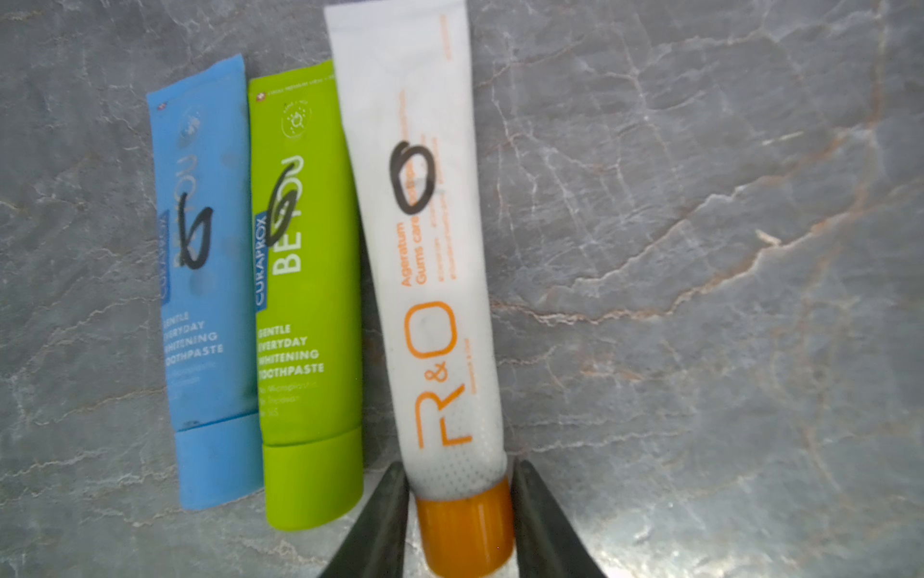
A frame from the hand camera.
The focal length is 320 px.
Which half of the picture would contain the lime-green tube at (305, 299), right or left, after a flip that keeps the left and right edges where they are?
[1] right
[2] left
2
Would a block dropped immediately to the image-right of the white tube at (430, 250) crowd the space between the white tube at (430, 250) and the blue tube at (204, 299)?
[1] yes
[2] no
2
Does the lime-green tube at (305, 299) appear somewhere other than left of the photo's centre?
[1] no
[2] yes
1
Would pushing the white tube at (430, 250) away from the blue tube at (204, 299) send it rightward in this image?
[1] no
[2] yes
2
